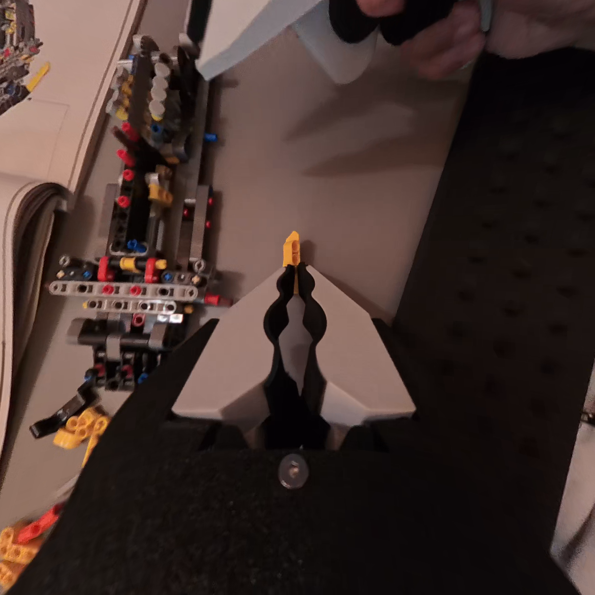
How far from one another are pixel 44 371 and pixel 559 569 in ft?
0.80

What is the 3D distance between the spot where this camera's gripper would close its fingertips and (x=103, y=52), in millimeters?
233

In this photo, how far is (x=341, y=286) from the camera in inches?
6.33

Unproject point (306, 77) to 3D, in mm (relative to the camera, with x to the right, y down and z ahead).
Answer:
(7, -161, 183)

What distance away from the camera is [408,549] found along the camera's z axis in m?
0.04

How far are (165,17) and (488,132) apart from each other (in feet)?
0.84

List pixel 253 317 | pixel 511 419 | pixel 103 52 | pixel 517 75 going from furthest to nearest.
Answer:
pixel 103 52 → pixel 517 75 → pixel 511 419 → pixel 253 317

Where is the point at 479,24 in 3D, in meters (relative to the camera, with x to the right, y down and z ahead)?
(0.091, -0.136, 0.125)

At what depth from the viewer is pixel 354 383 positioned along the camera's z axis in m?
0.07

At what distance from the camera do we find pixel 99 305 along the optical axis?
15.0cm

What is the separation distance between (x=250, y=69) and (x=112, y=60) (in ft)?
0.35

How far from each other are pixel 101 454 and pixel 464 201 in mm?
189

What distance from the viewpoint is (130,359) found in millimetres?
139

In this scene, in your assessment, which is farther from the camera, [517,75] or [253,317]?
[517,75]

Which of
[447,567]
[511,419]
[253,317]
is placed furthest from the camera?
[511,419]

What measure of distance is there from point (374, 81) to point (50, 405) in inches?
12.25

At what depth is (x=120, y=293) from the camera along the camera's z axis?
14.1cm

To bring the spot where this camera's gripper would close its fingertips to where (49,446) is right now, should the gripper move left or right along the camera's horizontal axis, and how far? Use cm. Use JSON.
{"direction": "left", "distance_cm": 15.7}

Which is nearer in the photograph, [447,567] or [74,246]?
[447,567]

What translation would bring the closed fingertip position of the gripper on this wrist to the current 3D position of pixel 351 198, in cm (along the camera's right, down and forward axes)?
(3.6, -5.2, 1.6)

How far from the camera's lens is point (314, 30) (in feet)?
0.33

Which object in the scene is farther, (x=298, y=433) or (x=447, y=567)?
(x=298, y=433)

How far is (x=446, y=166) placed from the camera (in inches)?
6.29

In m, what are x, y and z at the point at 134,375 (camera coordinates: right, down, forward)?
(-0.089, 0.043, 0.137)

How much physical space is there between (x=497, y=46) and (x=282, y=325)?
0.20m

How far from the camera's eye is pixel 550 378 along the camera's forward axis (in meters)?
0.13

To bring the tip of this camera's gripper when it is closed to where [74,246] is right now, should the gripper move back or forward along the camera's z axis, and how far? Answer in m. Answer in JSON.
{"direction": "forward", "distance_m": 0.023}
